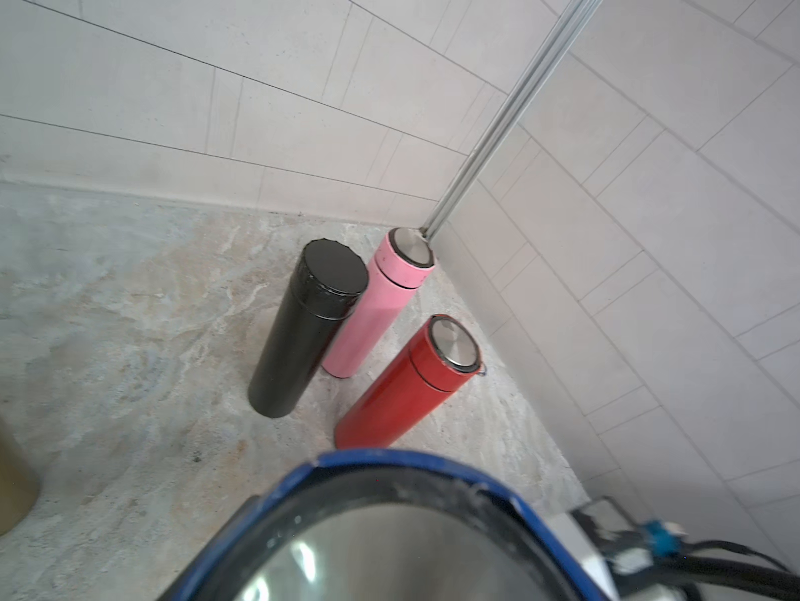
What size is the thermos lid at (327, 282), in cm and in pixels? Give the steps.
Physical span ≈ 6.4 cm
Edges: (312, 313), (346, 246)
Apparent span = √((346 − 312)² + (313 − 246)²) = 75 px
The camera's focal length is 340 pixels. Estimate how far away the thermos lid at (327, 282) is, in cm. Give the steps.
Distance from the camera = focal length × physical span / apparent span = 340 × 6.4 / 75 = 29.0 cm
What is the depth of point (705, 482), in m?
0.526
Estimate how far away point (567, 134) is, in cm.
64.5
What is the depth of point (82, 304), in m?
0.384
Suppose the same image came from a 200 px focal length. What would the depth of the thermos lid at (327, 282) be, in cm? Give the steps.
Distance from the camera = focal length × physical span / apparent span = 200 × 6.4 / 75 = 17.1 cm
